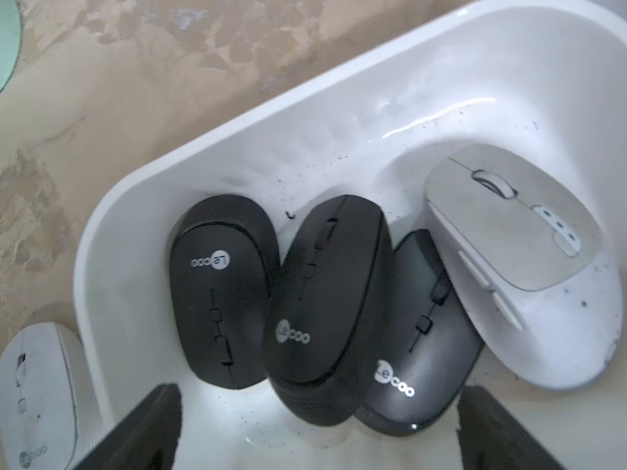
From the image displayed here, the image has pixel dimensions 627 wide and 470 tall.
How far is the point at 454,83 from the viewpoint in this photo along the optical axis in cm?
16.6

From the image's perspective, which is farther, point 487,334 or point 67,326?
point 67,326

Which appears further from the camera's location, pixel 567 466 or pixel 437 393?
pixel 437 393

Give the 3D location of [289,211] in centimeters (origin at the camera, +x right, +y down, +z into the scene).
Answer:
(-1.4, -1.3, 20.3)

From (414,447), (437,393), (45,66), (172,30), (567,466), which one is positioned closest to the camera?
(567,466)

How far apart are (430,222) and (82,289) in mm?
158

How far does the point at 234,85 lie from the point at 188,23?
5.0 centimetres

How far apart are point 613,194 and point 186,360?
0.735 feet

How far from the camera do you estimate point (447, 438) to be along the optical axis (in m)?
0.18

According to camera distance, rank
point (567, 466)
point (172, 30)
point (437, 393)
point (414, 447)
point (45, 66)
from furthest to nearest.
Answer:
point (45, 66), point (172, 30), point (414, 447), point (437, 393), point (567, 466)

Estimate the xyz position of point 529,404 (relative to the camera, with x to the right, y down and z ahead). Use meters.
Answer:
(0.102, 0.074, 0.173)

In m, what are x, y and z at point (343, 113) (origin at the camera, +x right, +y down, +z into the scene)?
(0.014, -0.053, 0.160)

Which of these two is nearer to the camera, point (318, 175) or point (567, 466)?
point (567, 466)

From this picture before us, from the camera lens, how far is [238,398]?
213 millimetres

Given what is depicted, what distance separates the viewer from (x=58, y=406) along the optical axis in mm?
212

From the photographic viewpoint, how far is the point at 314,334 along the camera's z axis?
15.4 centimetres

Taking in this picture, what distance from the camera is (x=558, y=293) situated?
132mm

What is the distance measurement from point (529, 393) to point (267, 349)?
0.422ft

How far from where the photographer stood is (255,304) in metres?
0.18

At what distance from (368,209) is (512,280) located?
0.220 ft

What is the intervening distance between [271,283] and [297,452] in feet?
0.32

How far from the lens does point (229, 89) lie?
210 millimetres

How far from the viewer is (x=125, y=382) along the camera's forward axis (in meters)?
0.17
